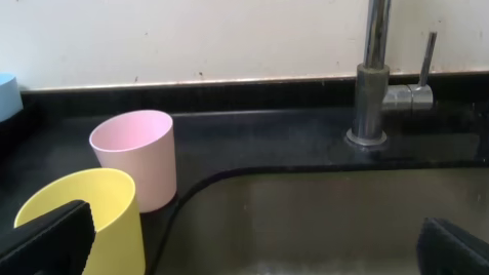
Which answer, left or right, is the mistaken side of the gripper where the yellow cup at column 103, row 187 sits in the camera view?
right
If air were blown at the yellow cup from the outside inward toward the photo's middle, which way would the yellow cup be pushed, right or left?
right
